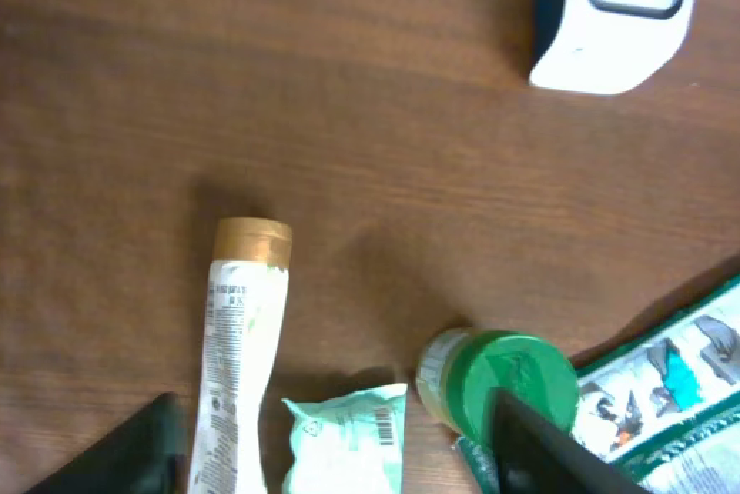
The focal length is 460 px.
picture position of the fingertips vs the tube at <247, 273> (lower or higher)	Lower.
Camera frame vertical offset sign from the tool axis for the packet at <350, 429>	Down.
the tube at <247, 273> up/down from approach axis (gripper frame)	Down by 5.7 centimeters.
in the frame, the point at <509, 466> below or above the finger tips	Below.
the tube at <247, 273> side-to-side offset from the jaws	Left by 5.2 centimeters.
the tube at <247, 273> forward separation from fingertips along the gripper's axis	16.6 centimeters.
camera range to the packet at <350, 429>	27.7 centimeters.
